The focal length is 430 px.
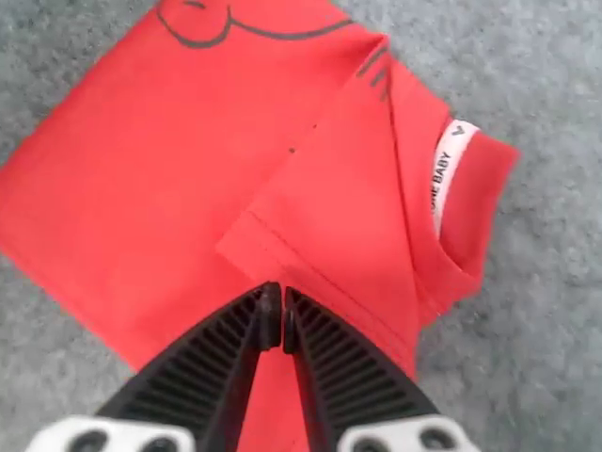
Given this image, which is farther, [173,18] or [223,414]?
[173,18]

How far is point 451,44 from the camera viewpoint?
0.195 metres

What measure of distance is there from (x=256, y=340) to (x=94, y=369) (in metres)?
0.093

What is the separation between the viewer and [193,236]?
163 millimetres

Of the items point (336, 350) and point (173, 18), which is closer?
point (336, 350)

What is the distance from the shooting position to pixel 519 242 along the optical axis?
195 mm

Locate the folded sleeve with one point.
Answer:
[310, 235]

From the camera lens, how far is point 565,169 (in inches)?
7.83

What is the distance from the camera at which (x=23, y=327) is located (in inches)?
6.64

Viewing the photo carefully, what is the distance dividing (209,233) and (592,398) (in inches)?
7.45

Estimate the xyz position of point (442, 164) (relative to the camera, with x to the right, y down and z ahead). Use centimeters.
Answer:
(6.2, -2.5, 18.1)

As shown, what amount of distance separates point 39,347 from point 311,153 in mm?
132

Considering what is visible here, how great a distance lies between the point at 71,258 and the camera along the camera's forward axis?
0.158 meters

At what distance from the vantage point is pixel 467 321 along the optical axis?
190mm

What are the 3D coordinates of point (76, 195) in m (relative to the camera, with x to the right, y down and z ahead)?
(-0.082, -0.010, 0.159)

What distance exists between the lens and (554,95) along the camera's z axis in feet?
0.655

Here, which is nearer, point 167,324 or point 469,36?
point 167,324

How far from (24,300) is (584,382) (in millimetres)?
245
